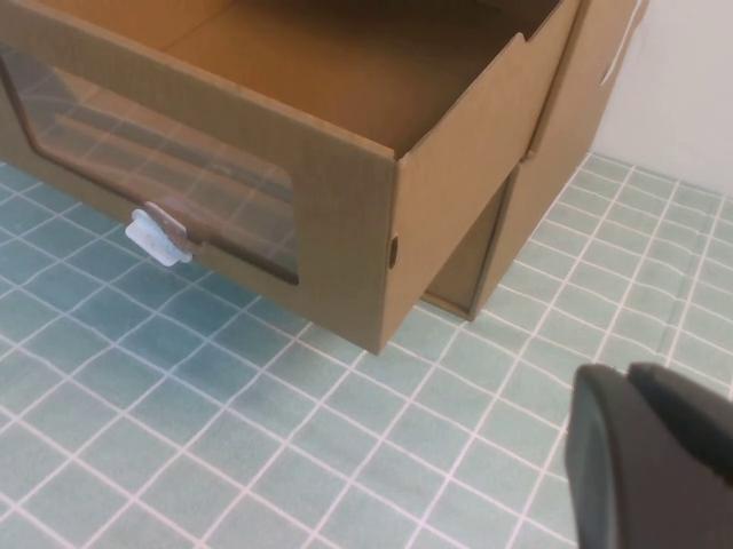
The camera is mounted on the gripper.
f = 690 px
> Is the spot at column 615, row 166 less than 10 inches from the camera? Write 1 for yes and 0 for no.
0
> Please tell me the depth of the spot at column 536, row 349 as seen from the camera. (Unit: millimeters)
526
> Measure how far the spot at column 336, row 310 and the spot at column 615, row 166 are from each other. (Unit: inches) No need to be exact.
21
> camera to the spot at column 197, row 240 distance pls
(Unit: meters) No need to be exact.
0.36
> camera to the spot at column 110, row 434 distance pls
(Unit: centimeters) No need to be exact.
43
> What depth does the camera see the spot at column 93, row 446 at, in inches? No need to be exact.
16
